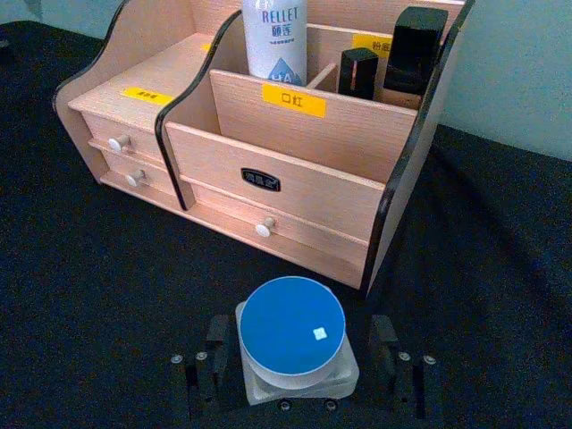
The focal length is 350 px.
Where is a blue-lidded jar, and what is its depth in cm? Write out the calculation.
Position in the image: (292, 324)
Edge pixels: (239, 348), (346, 334)
Span in pixels = √((346 − 239)² + (348 − 334)²) = 108 px
Physical span ≈ 5.2 cm
Distance from the camera = focal length × physical span / span in pixels = 350 × 5.2 / 108 = 16.9 cm
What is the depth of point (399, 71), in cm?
22.1
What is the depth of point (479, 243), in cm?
26.8
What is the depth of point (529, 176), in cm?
31.5
